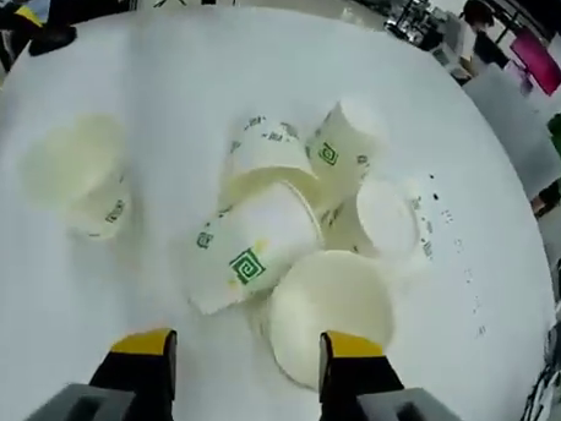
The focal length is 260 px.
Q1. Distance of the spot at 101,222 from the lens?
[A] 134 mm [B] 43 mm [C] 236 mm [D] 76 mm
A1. [A]

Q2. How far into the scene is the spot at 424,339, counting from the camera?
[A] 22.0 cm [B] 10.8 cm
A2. [A]

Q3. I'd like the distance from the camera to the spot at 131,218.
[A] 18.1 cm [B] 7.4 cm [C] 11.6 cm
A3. [A]

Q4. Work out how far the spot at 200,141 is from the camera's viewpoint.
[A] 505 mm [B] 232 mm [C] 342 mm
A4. [B]

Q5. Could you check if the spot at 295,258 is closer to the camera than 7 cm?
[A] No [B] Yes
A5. [A]

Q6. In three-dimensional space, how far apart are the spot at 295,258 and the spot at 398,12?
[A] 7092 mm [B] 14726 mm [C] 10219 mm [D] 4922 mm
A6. [D]

